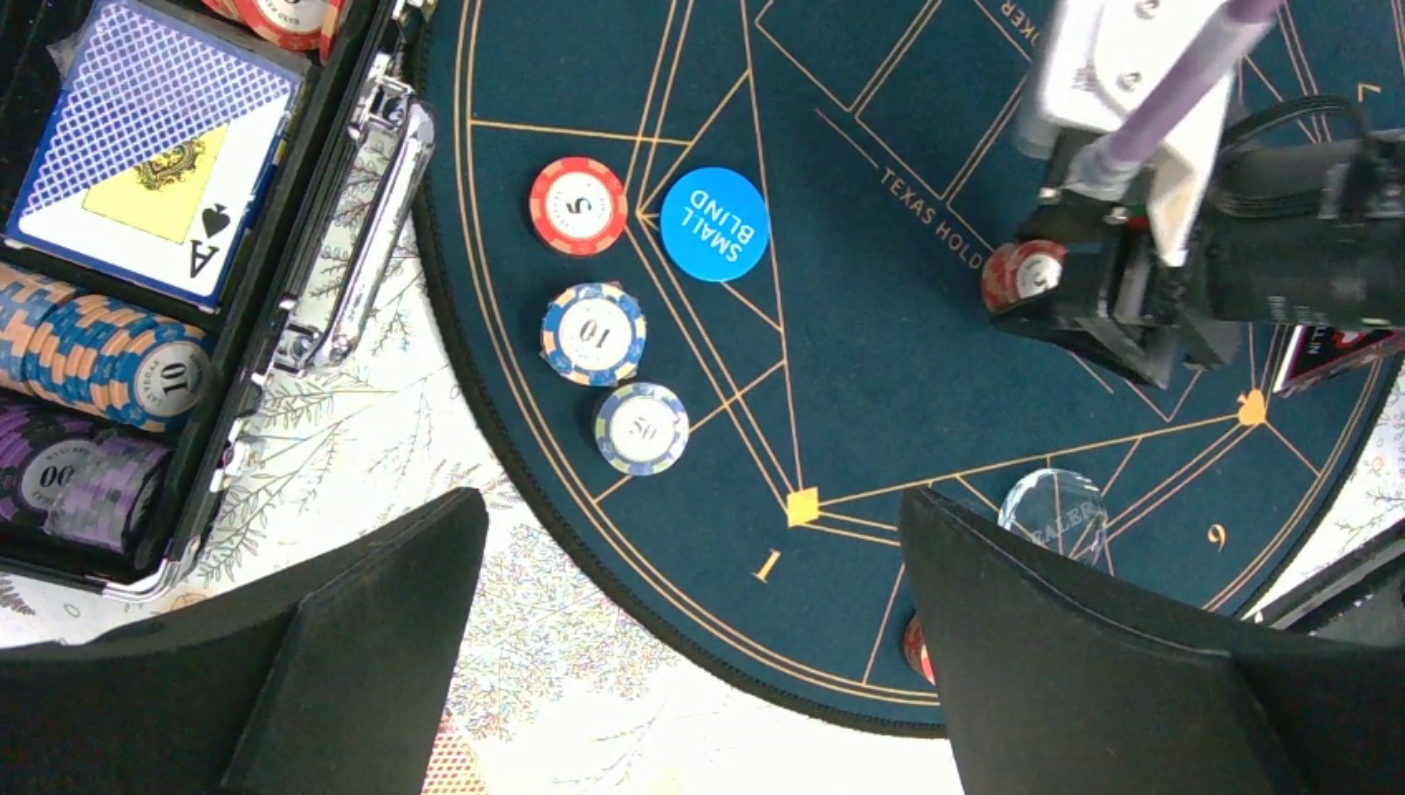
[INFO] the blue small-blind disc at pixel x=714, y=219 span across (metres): 0.05
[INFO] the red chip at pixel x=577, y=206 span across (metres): 0.04
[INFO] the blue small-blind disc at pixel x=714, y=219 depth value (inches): 12
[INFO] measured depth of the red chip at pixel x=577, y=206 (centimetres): 29
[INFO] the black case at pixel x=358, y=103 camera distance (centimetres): 25
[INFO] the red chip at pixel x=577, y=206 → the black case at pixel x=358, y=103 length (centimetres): 9
